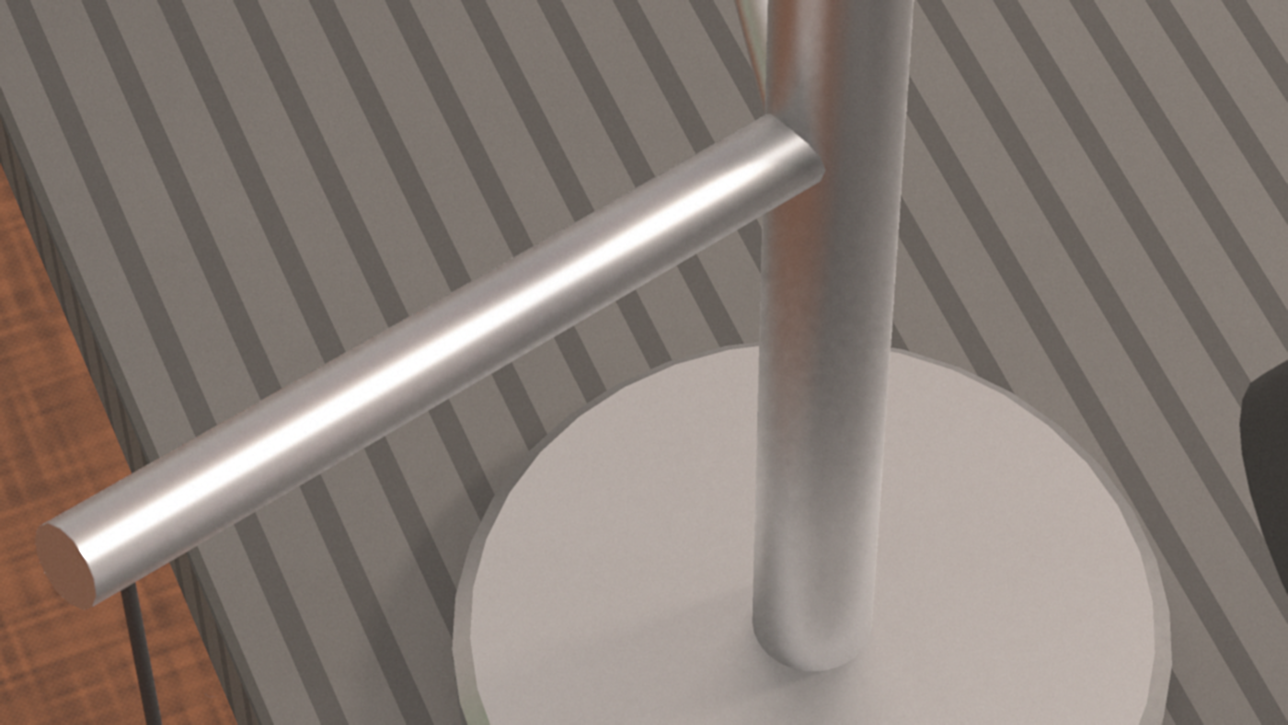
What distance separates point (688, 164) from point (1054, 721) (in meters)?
0.151

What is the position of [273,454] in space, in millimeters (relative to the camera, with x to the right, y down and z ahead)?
(-46, 11, 539)

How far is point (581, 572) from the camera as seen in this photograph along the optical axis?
0.713 meters

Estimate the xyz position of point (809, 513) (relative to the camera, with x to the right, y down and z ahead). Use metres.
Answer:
(0.025, 0.023, 0.665)

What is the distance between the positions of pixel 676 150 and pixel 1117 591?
12.5 centimetres

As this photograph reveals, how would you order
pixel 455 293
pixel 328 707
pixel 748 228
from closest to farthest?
pixel 455 293 → pixel 328 707 → pixel 748 228

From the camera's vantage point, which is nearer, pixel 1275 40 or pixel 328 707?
pixel 328 707

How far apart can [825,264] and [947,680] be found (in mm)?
111

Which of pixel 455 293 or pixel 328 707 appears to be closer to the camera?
pixel 455 293

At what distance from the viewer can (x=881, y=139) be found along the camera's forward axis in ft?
1.946

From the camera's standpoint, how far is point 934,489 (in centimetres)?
72.2

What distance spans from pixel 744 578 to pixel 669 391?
3.9 centimetres

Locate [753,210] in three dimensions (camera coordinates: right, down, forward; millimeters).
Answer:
(15, -20, 588)

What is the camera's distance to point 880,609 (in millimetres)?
708

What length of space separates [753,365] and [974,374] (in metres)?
0.038

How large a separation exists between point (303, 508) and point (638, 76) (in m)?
0.109

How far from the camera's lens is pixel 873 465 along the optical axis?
2.168 ft

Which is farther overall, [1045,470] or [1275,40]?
[1275,40]

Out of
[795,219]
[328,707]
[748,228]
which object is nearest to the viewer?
[795,219]

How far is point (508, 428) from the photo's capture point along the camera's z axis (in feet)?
2.449

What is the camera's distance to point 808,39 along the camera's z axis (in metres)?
0.574

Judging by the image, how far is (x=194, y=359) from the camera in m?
0.755

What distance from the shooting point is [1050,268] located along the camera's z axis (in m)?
0.765
